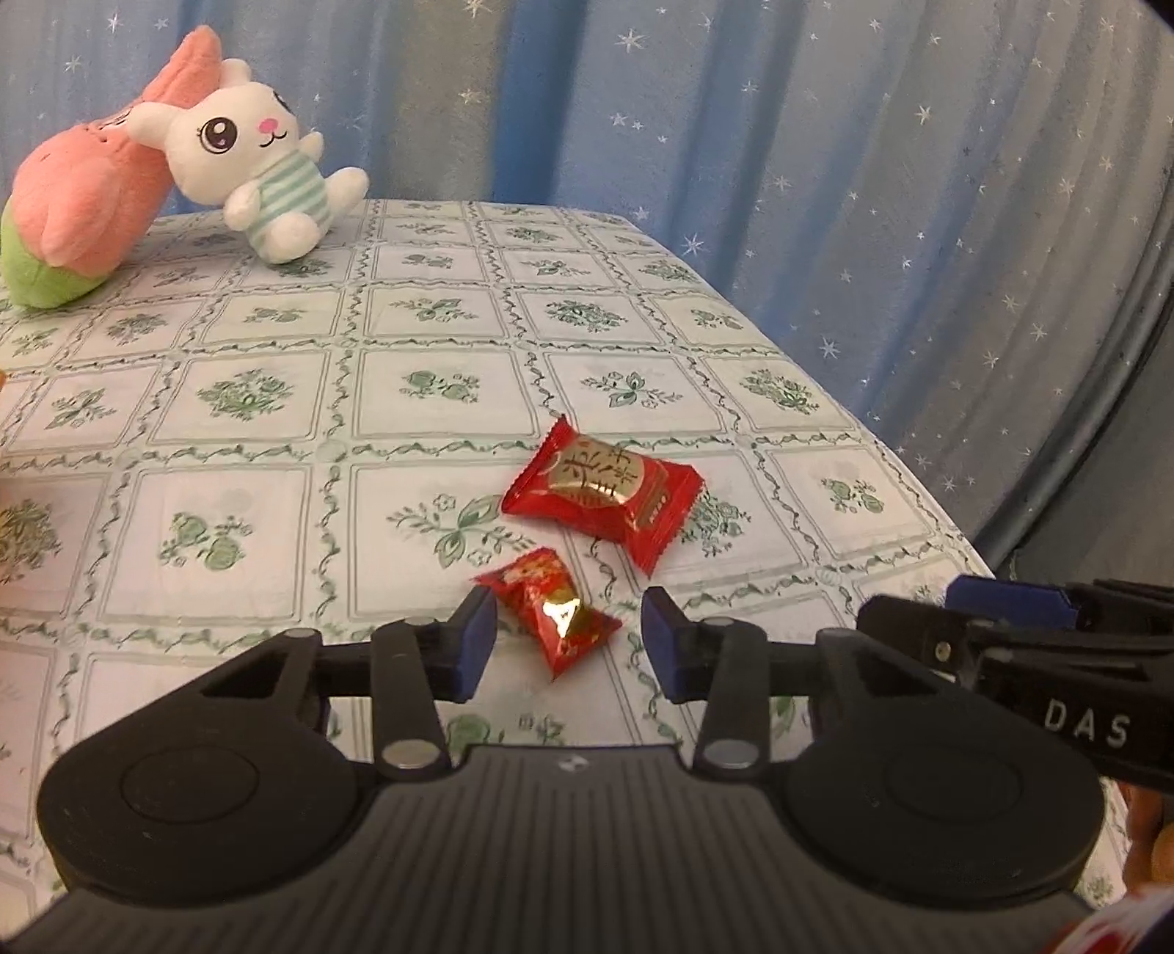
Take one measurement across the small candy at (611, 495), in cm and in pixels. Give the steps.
True size ≈ 6.4 cm
Edge pixels: (531, 460), (681, 526)
Size in pixels = sqrt((681 - 531)^2 + (526 - 460)^2) = 164 px
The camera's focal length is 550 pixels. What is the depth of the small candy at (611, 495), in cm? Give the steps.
Depth = focal length * true size / size in pixels = 550 * 6.4 / 164 = 21.5 cm
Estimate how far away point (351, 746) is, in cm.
13.1
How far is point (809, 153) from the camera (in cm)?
57.5
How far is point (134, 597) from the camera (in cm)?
14.4
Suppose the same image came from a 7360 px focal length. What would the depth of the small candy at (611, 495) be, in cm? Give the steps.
Depth = focal length * true size / size in pixels = 7360 * 6.4 / 164 = 287.2 cm
